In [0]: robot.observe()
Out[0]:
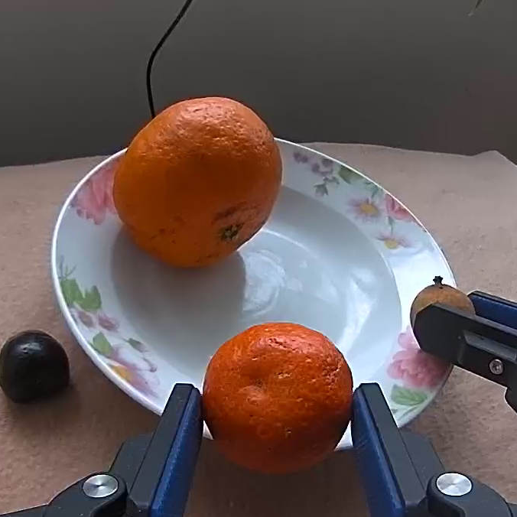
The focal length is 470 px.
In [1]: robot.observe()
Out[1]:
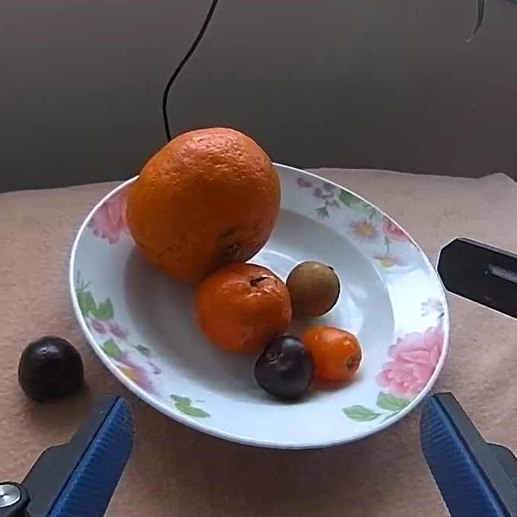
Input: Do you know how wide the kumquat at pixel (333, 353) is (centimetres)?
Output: Maybe 2 centimeters.
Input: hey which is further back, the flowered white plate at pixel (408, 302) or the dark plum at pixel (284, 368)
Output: The flowered white plate is further.
